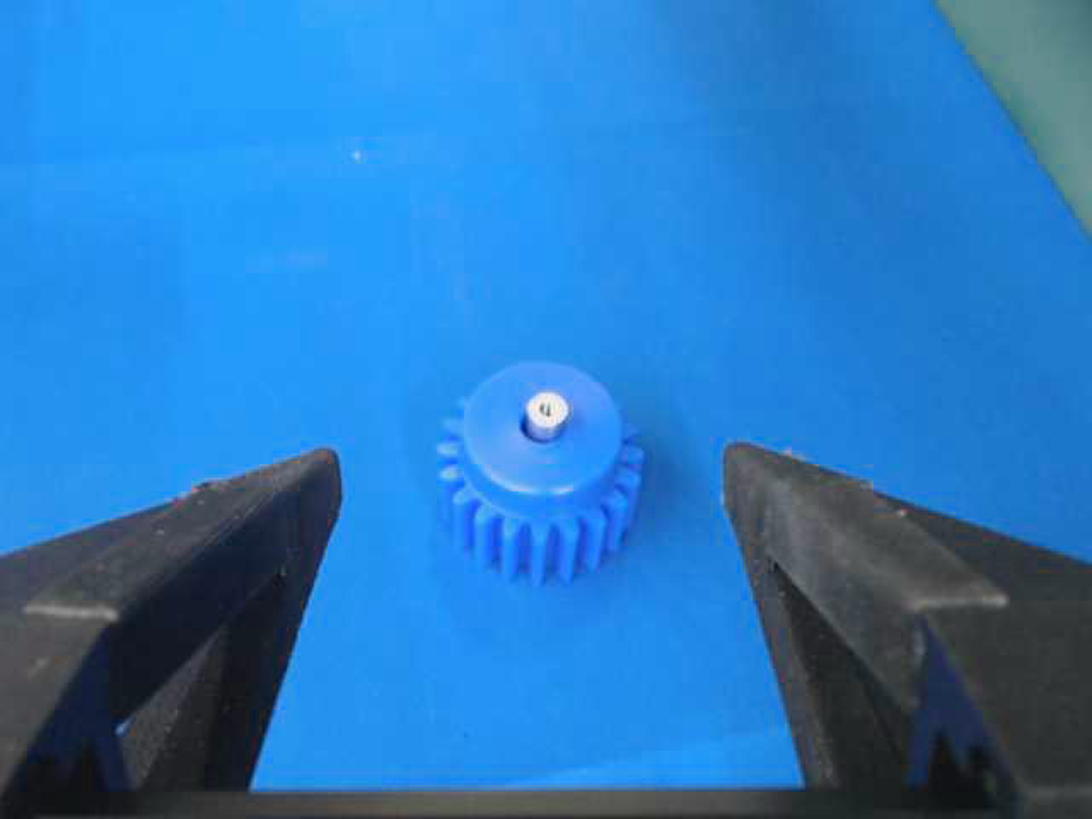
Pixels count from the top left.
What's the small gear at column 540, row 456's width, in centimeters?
6.2
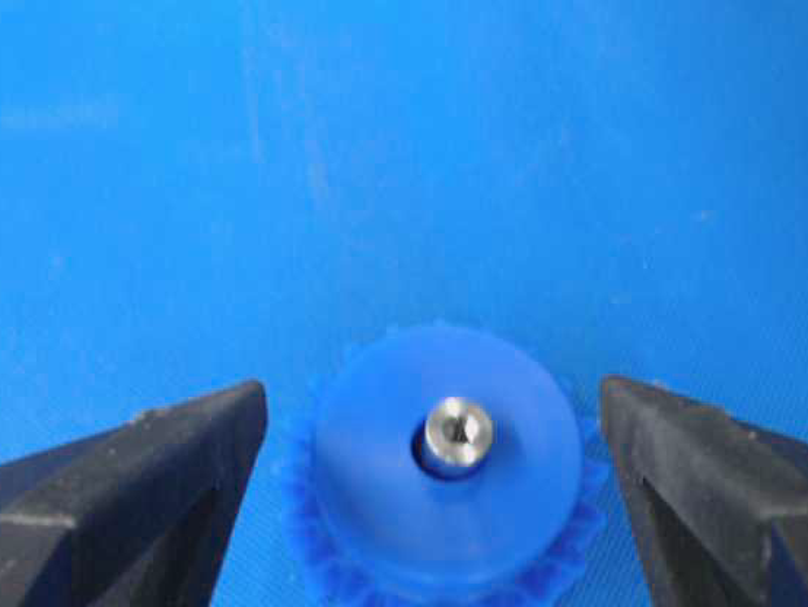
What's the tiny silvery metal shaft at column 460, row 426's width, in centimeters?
1.1
